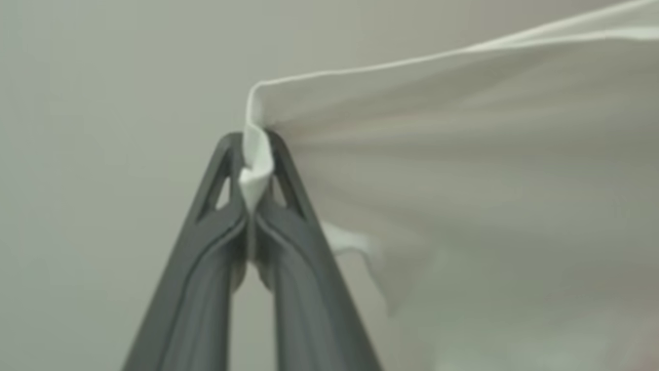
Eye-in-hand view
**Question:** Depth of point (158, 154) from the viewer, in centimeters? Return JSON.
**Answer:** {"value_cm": 36.9}

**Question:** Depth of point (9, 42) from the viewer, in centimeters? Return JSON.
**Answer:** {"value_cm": 30.3}

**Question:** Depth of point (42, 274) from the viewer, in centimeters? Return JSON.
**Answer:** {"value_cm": 34.5}

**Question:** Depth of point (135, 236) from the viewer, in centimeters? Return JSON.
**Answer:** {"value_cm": 38.8}

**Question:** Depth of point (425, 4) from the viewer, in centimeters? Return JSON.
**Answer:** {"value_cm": 38.9}

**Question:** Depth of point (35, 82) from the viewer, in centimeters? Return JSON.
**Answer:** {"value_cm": 31.7}

